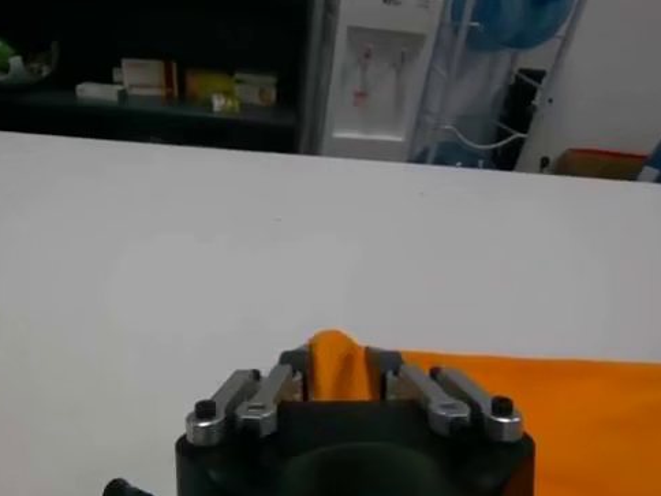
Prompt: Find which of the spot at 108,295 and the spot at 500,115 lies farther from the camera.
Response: the spot at 500,115

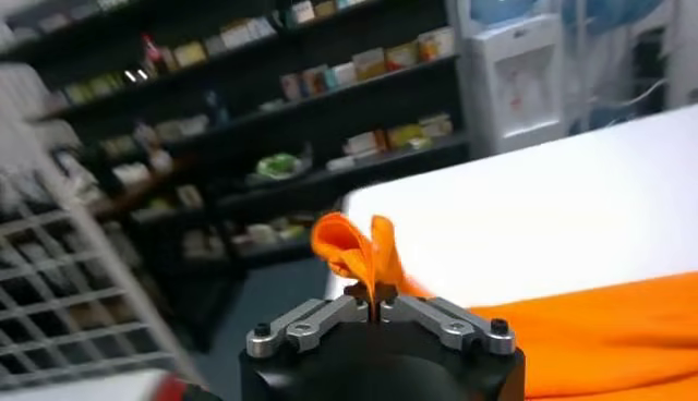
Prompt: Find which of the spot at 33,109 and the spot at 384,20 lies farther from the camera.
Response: the spot at 33,109

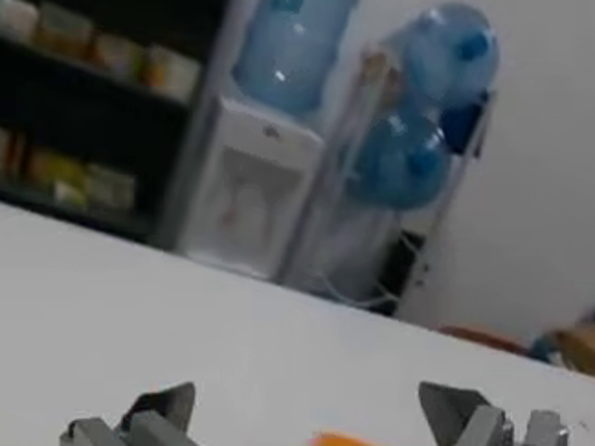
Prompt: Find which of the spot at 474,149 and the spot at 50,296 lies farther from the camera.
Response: the spot at 474,149

